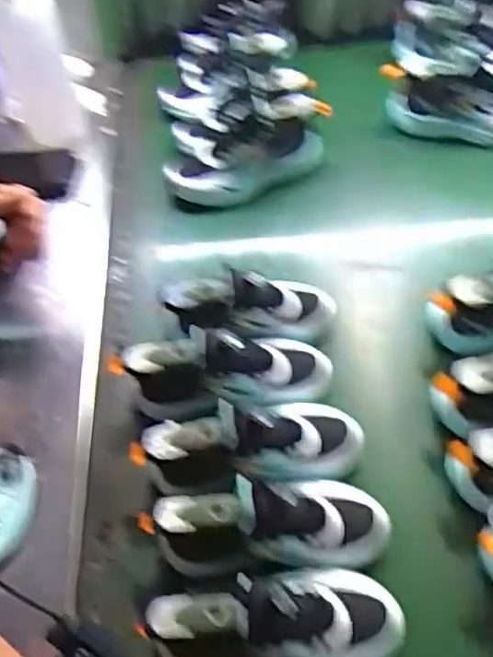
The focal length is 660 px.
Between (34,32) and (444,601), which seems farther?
(34,32)

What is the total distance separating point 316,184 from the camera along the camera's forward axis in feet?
3.376

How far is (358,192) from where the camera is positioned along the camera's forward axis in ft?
3.392

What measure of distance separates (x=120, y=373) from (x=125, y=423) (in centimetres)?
7.0

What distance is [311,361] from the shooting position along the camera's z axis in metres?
0.797

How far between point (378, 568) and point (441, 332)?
29.2 cm

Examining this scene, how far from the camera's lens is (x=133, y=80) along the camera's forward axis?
1.126 meters

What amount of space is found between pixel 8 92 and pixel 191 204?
14.07 inches

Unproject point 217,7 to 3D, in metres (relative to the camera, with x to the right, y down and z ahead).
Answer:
(-0.051, -0.550, 1.120)

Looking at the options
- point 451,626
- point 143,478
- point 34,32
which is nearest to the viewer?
point 451,626

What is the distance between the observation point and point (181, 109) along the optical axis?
3.518 ft

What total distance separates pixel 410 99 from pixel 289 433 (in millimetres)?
590

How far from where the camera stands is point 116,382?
77.8cm

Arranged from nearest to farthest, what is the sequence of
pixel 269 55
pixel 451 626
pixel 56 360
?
1. pixel 451 626
2. pixel 56 360
3. pixel 269 55

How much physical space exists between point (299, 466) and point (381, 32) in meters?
0.858

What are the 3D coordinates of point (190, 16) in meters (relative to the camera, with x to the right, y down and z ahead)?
(-0.100, -0.555, 1.161)

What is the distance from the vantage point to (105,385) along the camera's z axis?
2.558ft

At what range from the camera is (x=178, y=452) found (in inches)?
26.29

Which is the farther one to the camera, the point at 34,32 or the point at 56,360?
the point at 34,32

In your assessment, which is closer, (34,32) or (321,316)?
(321,316)

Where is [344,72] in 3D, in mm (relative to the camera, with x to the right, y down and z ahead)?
(152, -399, 1018)

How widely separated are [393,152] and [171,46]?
0.455m

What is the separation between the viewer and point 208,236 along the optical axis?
38.68 inches
